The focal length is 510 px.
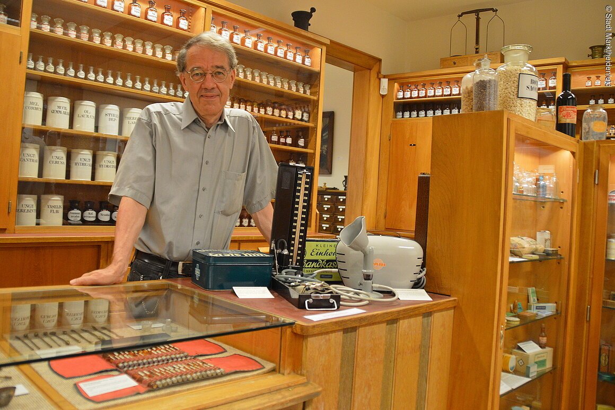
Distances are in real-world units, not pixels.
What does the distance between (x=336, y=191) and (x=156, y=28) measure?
4.06 metres

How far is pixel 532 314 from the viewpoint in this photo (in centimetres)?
226

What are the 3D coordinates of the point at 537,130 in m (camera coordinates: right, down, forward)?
(0.88, -0.28, 1.96)

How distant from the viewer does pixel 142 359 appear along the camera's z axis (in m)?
1.02

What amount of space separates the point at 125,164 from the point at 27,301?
727 mm

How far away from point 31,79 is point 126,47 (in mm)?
689

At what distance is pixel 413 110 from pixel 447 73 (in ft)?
1.87

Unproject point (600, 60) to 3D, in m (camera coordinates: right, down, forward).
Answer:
(2.64, -1.30, 4.63)

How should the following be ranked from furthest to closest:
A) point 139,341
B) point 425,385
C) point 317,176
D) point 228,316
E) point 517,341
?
point 317,176, point 517,341, point 425,385, point 228,316, point 139,341

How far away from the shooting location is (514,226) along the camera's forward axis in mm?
1919

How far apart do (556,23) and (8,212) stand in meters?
5.30

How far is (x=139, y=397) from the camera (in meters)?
0.91

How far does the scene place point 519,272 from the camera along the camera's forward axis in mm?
2066

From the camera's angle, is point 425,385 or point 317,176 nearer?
point 425,385

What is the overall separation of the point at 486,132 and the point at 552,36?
437cm

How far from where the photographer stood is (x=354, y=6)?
18.7 ft

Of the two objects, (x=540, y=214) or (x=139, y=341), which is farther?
(x=540, y=214)

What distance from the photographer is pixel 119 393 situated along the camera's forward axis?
90 centimetres

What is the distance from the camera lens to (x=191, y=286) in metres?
1.53

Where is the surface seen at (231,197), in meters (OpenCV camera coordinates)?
(-0.30, -0.03, 2.01)

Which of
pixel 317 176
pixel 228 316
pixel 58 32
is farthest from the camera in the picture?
pixel 317 176

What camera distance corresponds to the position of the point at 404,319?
59.3 inches

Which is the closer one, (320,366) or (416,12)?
(320,366)
